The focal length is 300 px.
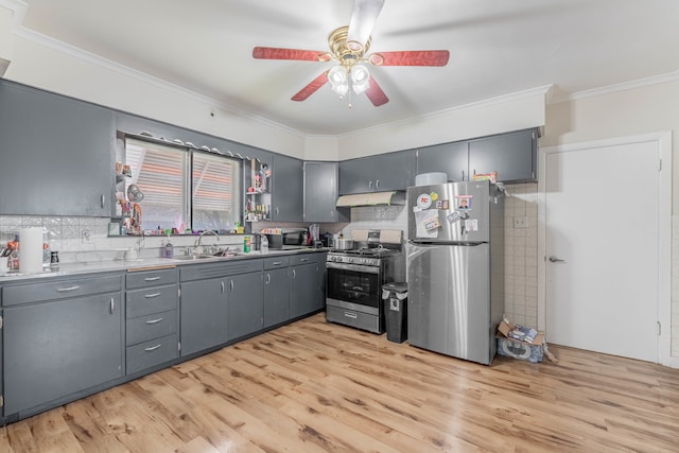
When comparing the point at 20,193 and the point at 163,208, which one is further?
the point at 163,208

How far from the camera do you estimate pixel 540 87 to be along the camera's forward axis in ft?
9.82

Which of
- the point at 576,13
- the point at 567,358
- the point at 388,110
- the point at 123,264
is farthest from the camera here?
the point at 388,110

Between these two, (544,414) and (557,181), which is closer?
(544,414)

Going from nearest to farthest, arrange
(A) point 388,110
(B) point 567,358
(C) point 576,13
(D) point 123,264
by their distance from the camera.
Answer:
(C) point 576,13
(D) point 123,264
(B) point 567,358
(A) point 388,110

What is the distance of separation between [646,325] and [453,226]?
205cm

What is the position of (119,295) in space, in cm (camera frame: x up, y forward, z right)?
(-55, 235, -174)

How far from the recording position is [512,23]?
2096 millimetres

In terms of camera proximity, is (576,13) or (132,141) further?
(132,141)

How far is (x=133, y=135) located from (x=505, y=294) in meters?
4.36

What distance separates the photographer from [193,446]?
5.71 feet

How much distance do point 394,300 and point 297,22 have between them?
109 inches

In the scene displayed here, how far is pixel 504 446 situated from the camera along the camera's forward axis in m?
1.74

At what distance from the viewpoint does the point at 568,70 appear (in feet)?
8.86

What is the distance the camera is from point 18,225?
232cm

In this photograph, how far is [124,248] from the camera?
9.29ft

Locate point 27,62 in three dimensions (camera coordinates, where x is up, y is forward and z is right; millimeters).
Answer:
(1228, 2219, -2334)

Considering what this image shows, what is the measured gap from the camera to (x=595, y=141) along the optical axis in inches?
120

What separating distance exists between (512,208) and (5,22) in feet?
14.9

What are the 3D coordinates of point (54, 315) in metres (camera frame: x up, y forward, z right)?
(-0.61, 2.05, -1.96)

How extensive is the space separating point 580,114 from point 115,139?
4582 mm

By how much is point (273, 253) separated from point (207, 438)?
82.1 inches

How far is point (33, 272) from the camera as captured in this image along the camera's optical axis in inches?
80.0
